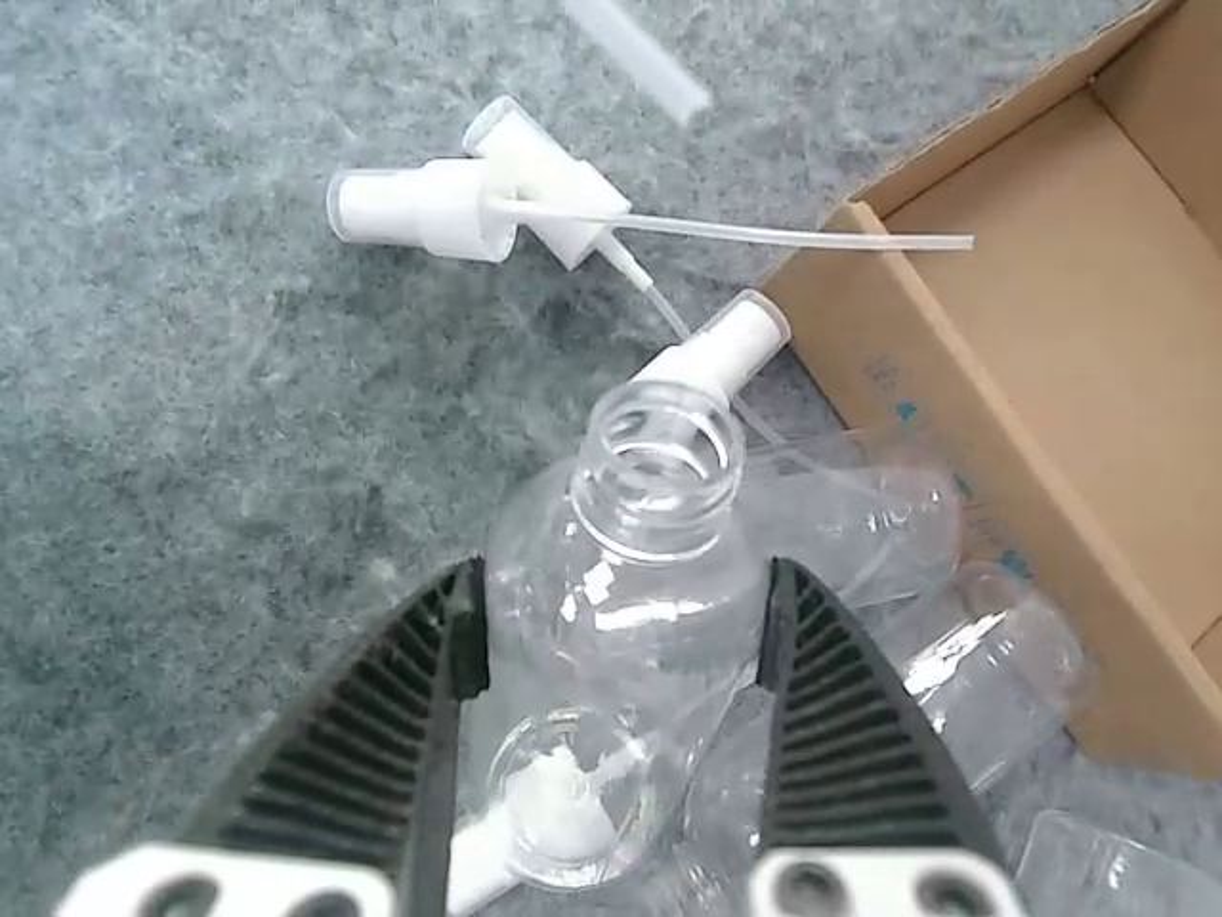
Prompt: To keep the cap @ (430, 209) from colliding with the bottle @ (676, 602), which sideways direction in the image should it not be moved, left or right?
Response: Right

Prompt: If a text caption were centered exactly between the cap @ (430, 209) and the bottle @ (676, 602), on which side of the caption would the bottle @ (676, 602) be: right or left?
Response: Right

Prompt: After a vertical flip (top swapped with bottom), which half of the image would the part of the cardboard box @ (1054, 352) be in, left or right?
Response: Right

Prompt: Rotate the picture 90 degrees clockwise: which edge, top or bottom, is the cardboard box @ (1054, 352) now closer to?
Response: Bottom

